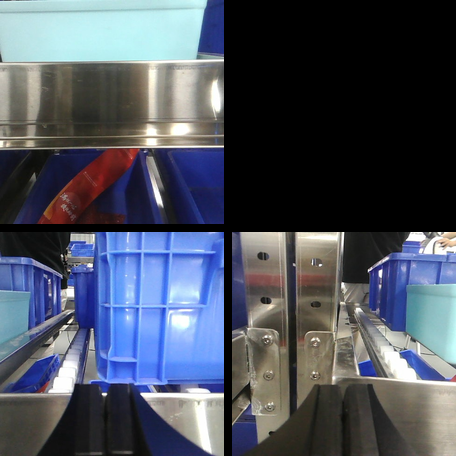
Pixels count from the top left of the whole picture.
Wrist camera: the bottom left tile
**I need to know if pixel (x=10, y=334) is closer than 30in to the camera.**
Yes.

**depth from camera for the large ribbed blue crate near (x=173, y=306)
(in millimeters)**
The depth of the large ribbed blue crate near (x=173, y=306) is 230mm.

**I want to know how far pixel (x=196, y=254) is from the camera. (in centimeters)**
Pixel (x=196, y=254) is at a depth of 22cm.

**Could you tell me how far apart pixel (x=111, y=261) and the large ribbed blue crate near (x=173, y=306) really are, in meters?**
The segment joining pixel (x=111, y=261) and the large ribbed blue crate near (x=173, y=306) has a length of 0.07m.

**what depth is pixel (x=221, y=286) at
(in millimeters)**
Pixel (x=221, y=286) appears at a camera distance of 230mm.

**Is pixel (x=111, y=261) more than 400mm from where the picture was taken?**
No.

